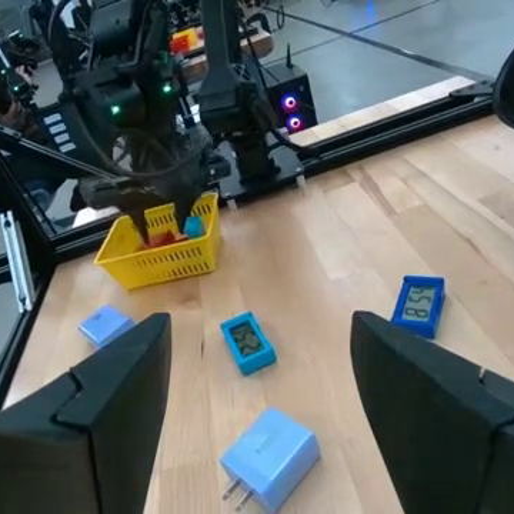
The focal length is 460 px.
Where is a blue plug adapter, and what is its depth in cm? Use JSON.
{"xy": [267, 463], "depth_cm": 31.2}
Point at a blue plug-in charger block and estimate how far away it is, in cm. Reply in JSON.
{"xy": [104, 326], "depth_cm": 50.4}
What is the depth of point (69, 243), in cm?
75.3
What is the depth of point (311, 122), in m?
2.595
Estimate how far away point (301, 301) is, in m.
0.475
